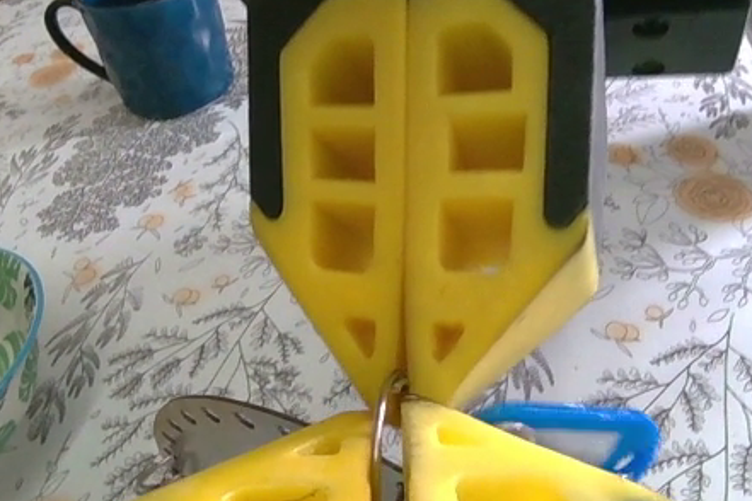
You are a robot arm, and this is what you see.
Operator: Pushing the dark blue mug rightward: does that bring it nearer the image centre?
Robot: yes
Operator: Would the dark blue mug have to move leftward in the picture to reach its centre?
Robot: no
